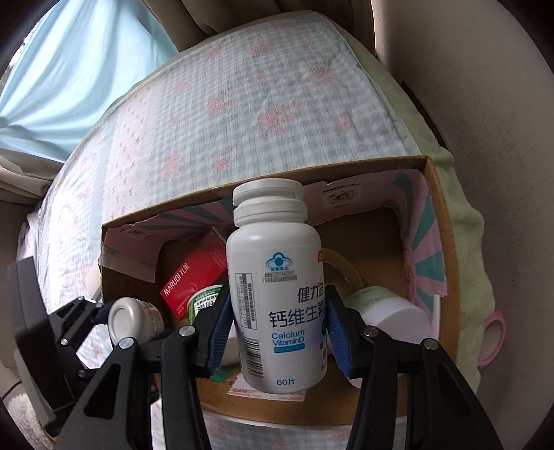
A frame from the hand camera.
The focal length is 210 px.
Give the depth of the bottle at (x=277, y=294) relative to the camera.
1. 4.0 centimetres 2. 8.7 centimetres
2. 8.7 centimetres
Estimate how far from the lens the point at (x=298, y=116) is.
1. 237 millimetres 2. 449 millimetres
1. 237 millimetres
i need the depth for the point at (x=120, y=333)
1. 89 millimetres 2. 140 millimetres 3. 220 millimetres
2. 140 millimetres
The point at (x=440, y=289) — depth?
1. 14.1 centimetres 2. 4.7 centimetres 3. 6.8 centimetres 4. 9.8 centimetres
4. 9.8 centimetres
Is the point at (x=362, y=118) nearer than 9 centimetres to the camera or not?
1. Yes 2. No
2. No
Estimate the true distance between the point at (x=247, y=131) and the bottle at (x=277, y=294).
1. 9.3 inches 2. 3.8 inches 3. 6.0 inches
1. 9.3 inches
